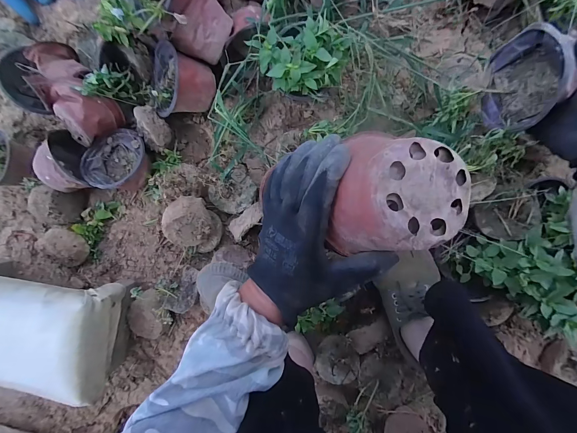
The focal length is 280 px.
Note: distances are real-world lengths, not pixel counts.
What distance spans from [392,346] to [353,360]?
68 mm

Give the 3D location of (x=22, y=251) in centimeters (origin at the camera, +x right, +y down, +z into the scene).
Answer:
(-53.6, 7.1, 57.4)

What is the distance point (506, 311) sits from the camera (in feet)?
1.41

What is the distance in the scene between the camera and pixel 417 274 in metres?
0.42

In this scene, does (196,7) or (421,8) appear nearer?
(196,7)

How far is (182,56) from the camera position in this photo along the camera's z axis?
0.43 meters

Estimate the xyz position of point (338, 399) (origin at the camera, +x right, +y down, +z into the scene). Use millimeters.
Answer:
(86, 317, 493)

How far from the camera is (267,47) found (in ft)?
1.24

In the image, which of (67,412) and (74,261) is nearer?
(74,261)

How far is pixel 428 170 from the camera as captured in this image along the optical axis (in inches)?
7.09

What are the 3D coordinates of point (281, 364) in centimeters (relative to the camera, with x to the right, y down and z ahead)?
(-0.7, 13.5, 26.0)

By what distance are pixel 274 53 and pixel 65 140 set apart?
1.523 feet

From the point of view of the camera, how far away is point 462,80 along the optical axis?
0.42m

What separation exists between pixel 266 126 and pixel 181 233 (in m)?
0.23

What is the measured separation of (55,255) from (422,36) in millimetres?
740

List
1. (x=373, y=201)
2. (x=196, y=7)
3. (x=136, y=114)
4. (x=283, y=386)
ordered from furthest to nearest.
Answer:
(x=136, y=114) → (x=196, y=7) → (x=283, y=386) → (x=373, y=201)

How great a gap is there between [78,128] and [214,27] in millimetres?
266

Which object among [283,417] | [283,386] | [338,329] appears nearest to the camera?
[283,417]

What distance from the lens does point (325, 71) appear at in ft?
1.31

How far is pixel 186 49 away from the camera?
43.1cm

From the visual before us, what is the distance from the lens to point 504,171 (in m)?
0.48

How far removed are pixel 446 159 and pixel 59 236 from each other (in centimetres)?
60.1
